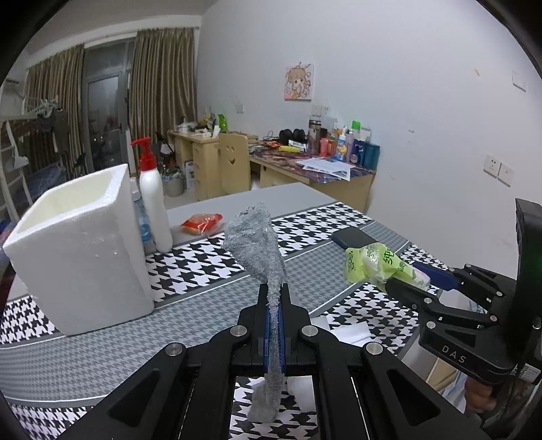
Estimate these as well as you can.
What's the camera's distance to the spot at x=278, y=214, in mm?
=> The depth is 484 mm.
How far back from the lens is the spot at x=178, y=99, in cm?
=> Looks like 272.5 cm.
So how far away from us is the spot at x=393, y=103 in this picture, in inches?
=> It's about 31.8 in away.
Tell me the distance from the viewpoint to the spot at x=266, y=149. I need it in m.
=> Looks like 1.174 m.
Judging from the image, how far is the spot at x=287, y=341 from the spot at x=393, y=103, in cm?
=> Around 122.9 cm, point to point.
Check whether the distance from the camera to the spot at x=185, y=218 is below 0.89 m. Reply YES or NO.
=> YES.
